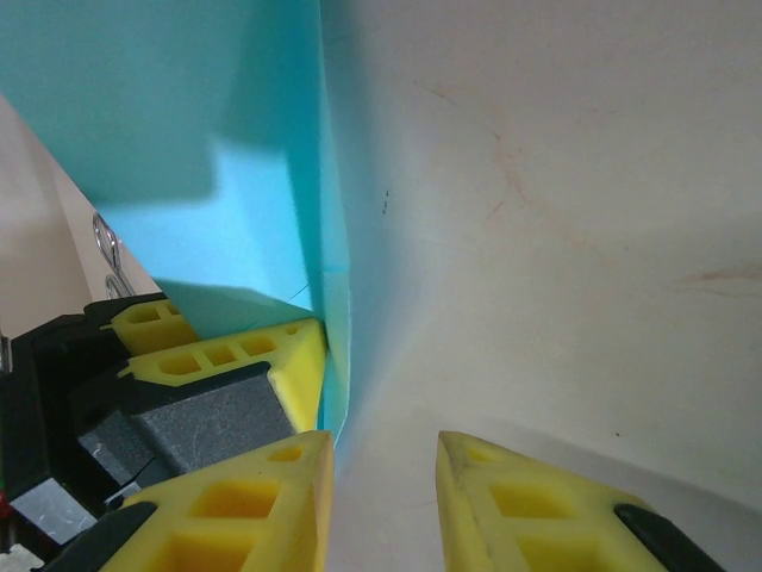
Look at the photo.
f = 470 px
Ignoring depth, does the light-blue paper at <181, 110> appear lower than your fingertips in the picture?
No.

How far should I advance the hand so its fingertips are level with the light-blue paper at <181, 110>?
The fingertips would come level with the light-blue paper at <181, 110> after a forward move of 5.3 cm.

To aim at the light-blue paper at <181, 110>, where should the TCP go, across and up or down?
In the plane normal to the approach direction, the tool must move to align with the light-blue paper at <181, 110> by 5.1 cm left and 5.9 cm up.

